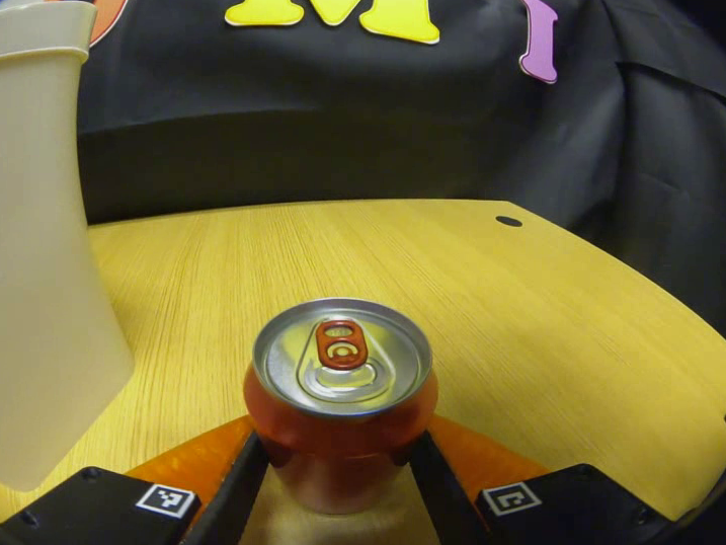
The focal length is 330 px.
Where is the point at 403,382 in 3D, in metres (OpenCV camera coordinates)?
(0.012, 0.036, 0.089)

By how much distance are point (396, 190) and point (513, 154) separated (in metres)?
0.28

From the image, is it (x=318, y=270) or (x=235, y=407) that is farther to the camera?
(x=318, y=270)

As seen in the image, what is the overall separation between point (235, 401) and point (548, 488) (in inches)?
7.13

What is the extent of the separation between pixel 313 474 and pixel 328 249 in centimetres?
31.8

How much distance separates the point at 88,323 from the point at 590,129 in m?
0.98

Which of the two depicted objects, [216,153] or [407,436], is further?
[216,153]

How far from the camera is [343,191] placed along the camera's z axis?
1.805 ft

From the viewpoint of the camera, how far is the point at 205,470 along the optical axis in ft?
0.26

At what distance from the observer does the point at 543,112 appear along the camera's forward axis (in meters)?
0.55

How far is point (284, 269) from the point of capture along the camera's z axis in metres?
0.34

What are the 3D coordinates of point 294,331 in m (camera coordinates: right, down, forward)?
(-0.022, 0.022, 0.100)

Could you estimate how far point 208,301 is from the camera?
0.27 m

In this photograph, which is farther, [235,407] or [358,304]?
[235,407]

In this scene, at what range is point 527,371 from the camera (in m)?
0.22

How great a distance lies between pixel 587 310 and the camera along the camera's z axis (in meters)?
0.30

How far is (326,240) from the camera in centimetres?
40.7
